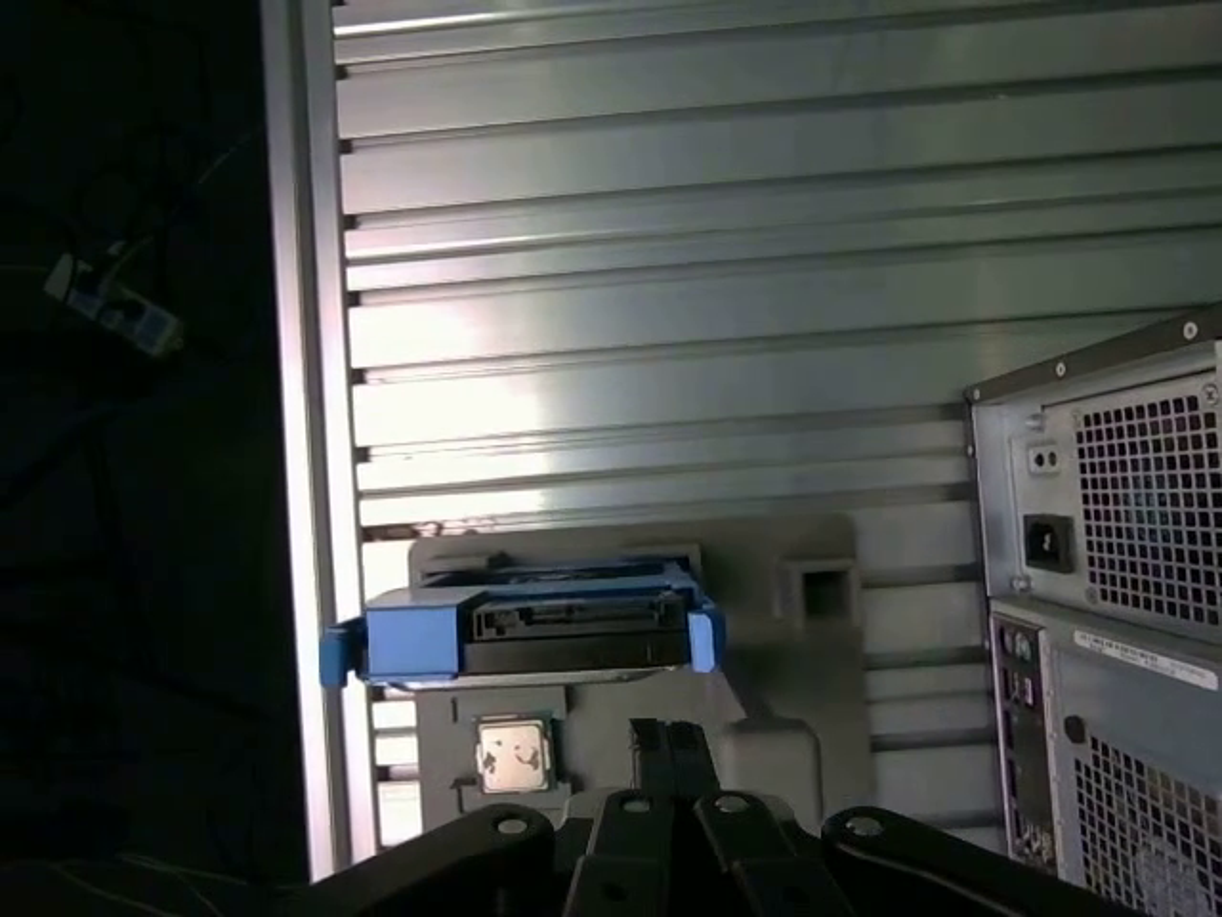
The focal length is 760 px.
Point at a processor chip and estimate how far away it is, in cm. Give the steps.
Position in the image: (516, 746)
Opposite edges: (512, 718), (515, 791)
Apparent size = sqrt((515 - 512)^2 + (791 - 718)^2) = 73 px
Actual size ≈ 3.4 cm
Depth = focal length * actual size / apparent size = 760 * 3.4 / 73 = 35.4 cm
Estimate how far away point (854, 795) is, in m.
0.359
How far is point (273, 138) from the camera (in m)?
0.385
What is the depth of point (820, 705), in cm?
36.2
